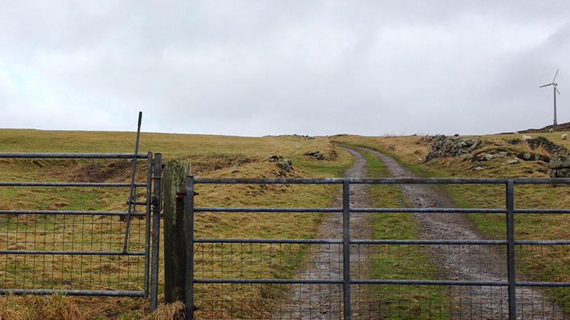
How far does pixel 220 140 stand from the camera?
75.4 metres

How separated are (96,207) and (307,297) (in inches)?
520

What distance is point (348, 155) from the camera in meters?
44.1

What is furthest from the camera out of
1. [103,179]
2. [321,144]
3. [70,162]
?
[321,144]

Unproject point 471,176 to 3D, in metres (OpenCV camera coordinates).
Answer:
(8.56, 0.75, 23.03)

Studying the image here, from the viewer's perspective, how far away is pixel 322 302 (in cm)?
752

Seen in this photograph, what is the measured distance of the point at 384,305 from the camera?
7.19 meters

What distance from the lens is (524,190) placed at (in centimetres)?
1923

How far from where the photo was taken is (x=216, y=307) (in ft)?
23.1

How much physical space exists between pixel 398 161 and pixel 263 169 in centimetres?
1615

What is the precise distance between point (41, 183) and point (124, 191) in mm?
16829

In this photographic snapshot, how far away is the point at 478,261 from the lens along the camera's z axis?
977 cm

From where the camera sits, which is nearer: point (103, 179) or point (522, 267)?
point (522, 267)

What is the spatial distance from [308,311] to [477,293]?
2841mm

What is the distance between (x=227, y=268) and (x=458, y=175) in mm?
18208

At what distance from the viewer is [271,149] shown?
165 feet

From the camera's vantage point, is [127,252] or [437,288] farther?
[437,288]

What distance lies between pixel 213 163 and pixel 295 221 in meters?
17.3

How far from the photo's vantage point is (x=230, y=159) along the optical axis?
3216cm

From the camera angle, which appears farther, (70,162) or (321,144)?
(321,144)

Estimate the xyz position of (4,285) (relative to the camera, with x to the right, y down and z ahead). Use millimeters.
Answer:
(-4339, 1946, 7441)

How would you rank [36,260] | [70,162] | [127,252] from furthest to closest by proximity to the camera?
[70,162], [36,260], [127,252]

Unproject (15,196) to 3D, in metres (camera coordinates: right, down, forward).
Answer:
(-11.47, 1.57, 20.36)
